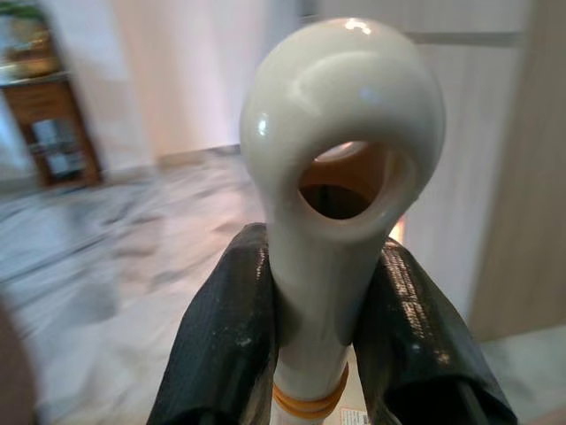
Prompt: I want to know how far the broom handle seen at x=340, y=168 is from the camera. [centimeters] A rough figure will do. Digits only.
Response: 6

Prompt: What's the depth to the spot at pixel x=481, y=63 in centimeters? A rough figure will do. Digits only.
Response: 78

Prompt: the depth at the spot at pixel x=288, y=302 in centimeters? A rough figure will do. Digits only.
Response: 7

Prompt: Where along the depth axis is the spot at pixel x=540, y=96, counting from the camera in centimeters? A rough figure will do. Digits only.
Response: 73

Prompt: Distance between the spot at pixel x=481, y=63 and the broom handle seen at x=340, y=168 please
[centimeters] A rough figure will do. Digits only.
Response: 88

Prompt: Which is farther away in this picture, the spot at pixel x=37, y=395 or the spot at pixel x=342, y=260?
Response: spot at pixel x=37, y=395

